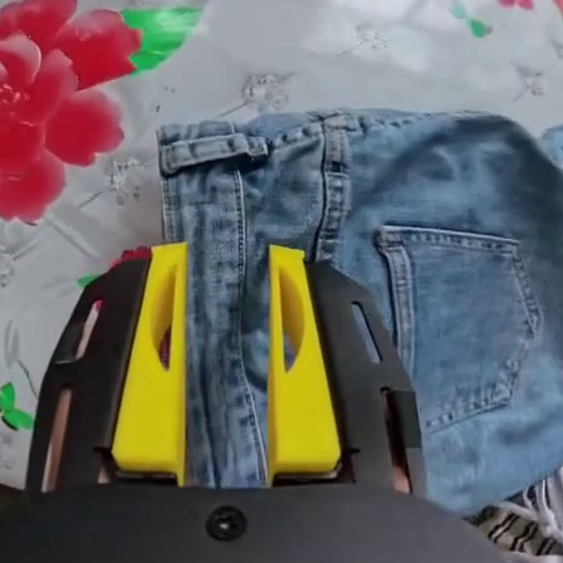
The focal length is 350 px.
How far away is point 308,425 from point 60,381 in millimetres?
56

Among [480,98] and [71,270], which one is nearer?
[71,270]

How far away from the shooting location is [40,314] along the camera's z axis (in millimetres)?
185

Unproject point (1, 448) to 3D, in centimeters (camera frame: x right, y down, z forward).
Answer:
(-18.4, 12.0, 17.7)

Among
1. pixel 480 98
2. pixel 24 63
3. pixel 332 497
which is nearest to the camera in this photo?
pixel 332 497

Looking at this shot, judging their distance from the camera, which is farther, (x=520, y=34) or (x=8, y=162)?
(x=520, y=34)

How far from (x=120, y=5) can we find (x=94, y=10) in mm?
19

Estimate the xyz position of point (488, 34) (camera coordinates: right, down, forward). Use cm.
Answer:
(20.5, -22.3, 25.4)

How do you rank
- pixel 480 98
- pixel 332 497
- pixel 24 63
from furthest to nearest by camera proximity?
pixel 480 98
pixel 24 63
pixel 332 497

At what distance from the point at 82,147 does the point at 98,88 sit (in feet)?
0.140

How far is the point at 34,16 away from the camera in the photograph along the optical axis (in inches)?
6.79

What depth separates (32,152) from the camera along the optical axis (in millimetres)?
181

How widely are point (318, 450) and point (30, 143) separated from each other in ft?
0.778

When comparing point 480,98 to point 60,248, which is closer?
point 60,248

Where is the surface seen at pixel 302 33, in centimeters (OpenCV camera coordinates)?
(2.0, -17.7, 21.6)

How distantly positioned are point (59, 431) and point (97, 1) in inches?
10.99

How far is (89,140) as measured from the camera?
18.9 centimetres

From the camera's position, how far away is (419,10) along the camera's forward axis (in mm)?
238

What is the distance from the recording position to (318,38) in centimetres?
21.9

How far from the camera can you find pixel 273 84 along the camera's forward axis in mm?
213

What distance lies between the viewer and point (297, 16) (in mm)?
216

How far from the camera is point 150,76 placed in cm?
19.5

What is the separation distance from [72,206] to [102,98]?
0.244ft
